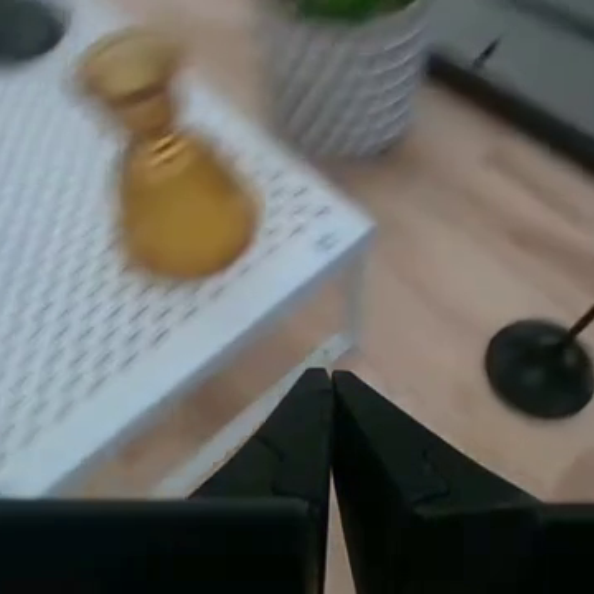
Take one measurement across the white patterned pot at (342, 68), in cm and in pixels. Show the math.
Real size ≈ 11.9 cm
Opposite edges: (266, 78), (421, 78)
Apparent size = 421 − 266 = 155 px
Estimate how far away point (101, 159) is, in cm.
28.8
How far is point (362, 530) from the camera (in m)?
0.077
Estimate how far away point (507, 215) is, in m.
0.417
